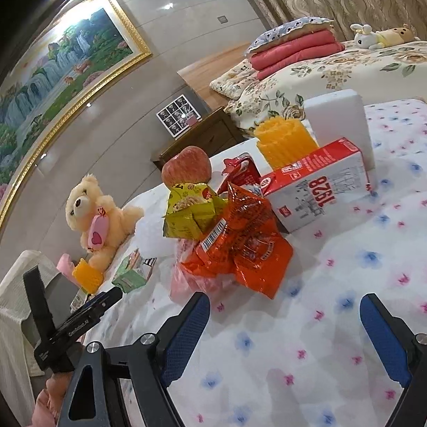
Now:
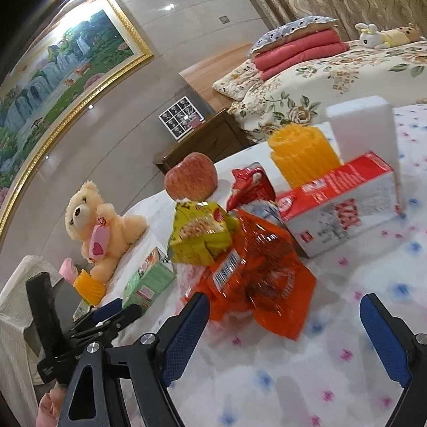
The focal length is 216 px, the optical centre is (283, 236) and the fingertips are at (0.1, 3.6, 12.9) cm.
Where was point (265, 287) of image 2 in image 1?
[246, 251]
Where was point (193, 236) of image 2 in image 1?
[184, 210]
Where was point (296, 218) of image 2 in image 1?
[274, 194]
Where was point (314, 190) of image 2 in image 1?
[291, 170]
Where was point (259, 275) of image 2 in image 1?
[242, 239]
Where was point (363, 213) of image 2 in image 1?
[336, 191]
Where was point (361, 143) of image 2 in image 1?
[335, 131]
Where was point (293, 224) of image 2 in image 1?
[273, 199]
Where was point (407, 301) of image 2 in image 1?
[376, 267]
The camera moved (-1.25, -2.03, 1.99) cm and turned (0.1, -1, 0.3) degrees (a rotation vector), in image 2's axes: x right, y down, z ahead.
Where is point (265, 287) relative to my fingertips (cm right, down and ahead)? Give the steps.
In image 1: (246, 251)
Lens distortion: small
Without the rotation = (246, 251) rotated by (-0.1, 1, -0.3) degrees = (250, 252)
Shift in y = 252 - 287 = -35 px
Pixels from centre = 252 - 236 = 16 px
Depth = (focal length * move down - pixels from centre * move ahead) / shift = (216 * (-2.03) - 16 * 1.99) / (-35) = (-438.48 - 31.84) / (-35) = -470.32 / (-35) = 13.4 cm
Right of the camera = (x - centre x) * depth / focal length = (265 - 283) * 13.4 / 216 = -1.1 cm
Down from the camera = (y - centre y) * depth / focal length = (287 - 236) * 13.4 / 216 = 3.2 cm
From the fingertips = (right, down, depth) - fingertips = (-1.1, 3.2, 13.4) - (0.1, 3.6, 12.9) = (-1.2, -0.4, 0.5) cm
Between the fingers? maybe
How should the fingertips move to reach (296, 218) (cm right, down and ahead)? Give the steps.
In image 1: (274, 194)
Lens distortion: small
Without the rotation = (274, 194) rotated by (-0.1, 1, -0.3) degrees = (278, 194)
Shift in y = 194 - 218 = -24 px
Pixels from centre = 194 - 236 = -42 px
Depth = (focal length * move down - pixels from centre * move ahead) / shift = (216 * (-2.03) - (-42) * 1.99) / (-24) = (-438.48 - (-83.58)) / (-24) = -354.9 / (-24) = 14.8 cm
Right of the camera = (x - centre x) * depth / focal length = (296 - 283) * 14.8 / 216 = 0.9 cm
Down from the camera = (y - centre y) * depth / focal length = (218 - 236) * 14.8 / 216 = -1.2 cm
From the fingertips = (right, down, depth) - fingertips = (0.9, -1.2, 14.8) - (0.1, 3.6, 12.9) = (0.8, -4.8, 1.9) cm
Between the fingers? no
